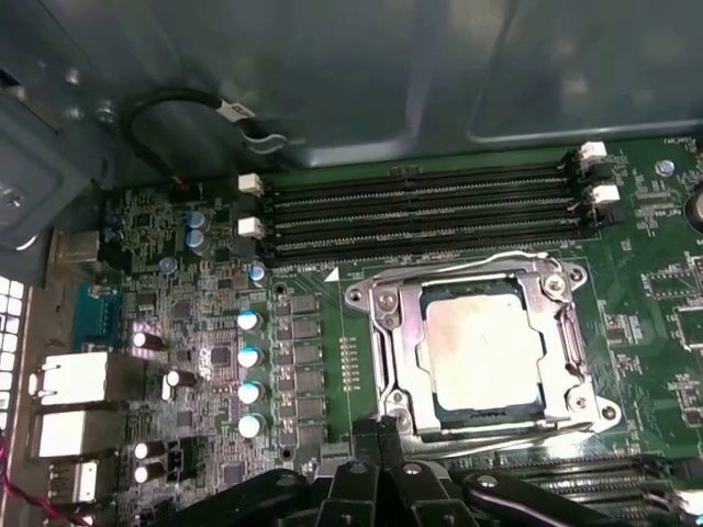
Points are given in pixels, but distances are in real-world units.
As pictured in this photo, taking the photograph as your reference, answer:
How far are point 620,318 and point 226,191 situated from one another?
18.0cm

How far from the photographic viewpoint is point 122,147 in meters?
0.168

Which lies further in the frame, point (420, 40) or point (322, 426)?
point (322, 426)

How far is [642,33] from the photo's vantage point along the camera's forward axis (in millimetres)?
143

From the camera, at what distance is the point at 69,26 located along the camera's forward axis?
12.2 centimetres

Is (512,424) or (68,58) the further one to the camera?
(512,424)

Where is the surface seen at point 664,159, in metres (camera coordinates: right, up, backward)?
(0.146, 0.050, -0.199)

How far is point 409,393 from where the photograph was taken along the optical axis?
0.169 metres

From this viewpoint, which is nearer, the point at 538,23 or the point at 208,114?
the point at 538,23

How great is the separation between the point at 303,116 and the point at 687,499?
19.3 centimetres

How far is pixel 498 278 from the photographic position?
184mm

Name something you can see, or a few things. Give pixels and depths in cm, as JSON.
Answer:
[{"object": "cpu", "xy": [486, 355], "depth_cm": 16.9}, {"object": "green motherboard", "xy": [330, 284], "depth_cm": 18.8}]

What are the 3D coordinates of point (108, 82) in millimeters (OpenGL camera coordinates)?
(-80, 61, -143)

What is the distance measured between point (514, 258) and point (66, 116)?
0.174 metres

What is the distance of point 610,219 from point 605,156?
2.9cm

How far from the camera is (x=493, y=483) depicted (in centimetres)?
10.4

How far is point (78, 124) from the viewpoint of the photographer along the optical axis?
0.477ft

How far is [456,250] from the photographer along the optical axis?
0.189 m
